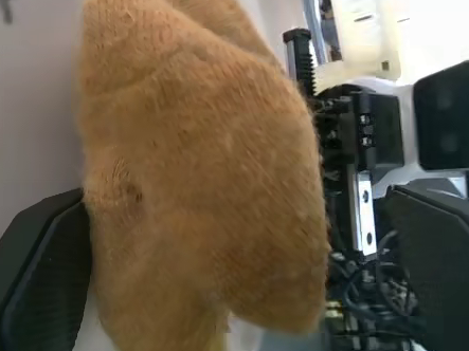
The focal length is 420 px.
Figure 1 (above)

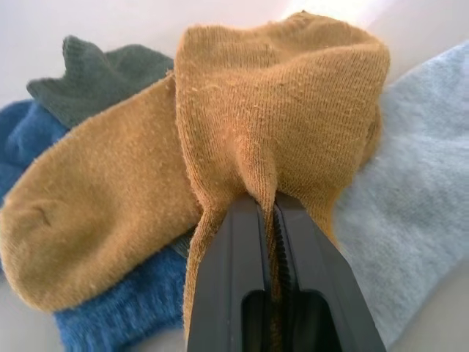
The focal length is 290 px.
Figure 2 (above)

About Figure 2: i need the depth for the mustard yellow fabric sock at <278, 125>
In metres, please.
0.095 m
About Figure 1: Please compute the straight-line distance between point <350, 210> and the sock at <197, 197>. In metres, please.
0.136 m
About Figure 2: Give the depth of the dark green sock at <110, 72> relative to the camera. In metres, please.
0.155 m
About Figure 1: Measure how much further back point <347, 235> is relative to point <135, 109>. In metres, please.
0.119 m
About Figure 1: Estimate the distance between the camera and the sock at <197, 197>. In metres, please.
0.074 m
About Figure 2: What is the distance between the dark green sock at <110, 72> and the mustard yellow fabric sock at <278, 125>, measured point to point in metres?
0.108 m
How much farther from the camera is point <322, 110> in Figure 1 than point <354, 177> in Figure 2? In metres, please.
0.082 m
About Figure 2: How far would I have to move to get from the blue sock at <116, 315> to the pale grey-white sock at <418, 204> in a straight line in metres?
0.115 m
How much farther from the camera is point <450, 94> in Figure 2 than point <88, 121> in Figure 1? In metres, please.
0.044 m
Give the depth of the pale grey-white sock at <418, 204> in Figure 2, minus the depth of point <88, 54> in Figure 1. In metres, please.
0.024 m
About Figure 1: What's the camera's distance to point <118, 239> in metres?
0.083 m
